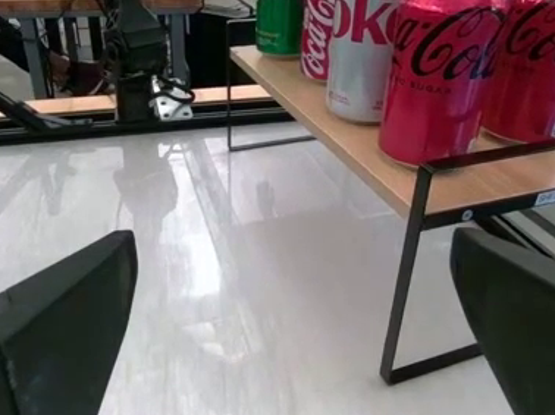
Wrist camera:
1. How much do the fingers need to go left or right to get in line with the red Coca-Cola can at pixel x=450, y=15? No need to be exact. Write numbers in words.
Ten centimetres to the right
2. How far ahead of the fingertips is the red Coca-Cola can at pixel x=450, y=15, measured along the gripper's pointing direction? No need to be exact. Write numbers in words.
Nineteen centimetres
